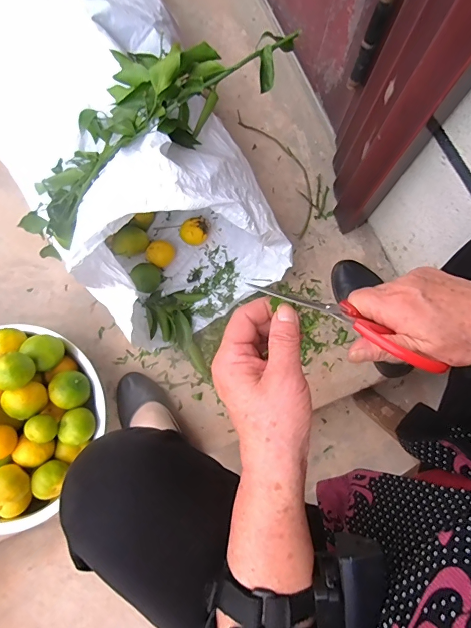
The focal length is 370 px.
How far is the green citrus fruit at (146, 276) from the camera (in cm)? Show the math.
Edges: (130, 277), (163, 277)
Real size ≈ 6.5 cm
Apparent size = 163 - 130 = 33 px
Distance from the camera = focal length · real size / apparent size = 370 · 6.5 / 33 = 72.9 cm
